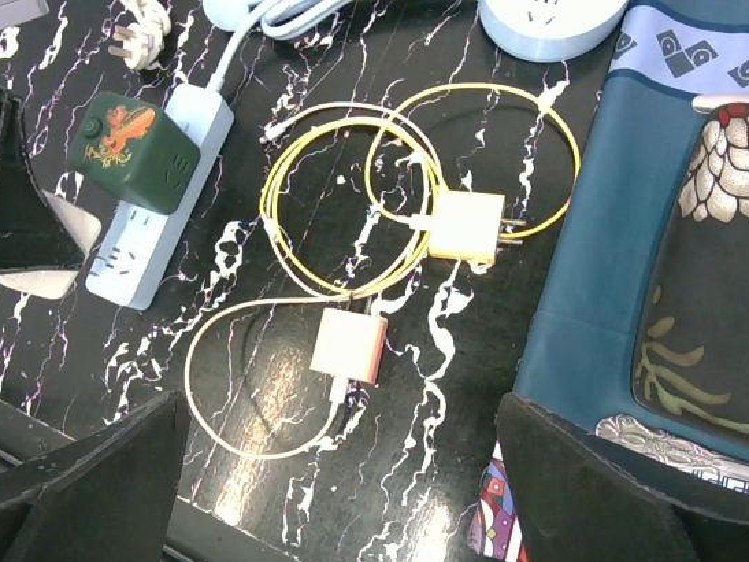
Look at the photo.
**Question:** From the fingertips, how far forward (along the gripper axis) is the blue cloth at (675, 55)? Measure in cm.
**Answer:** approximately 28.0 cm

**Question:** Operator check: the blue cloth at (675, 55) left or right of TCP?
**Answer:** right

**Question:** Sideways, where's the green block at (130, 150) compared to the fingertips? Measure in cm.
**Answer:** 13.4 cm to the left

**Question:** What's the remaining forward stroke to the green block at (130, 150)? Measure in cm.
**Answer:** approximately 22.3 cm

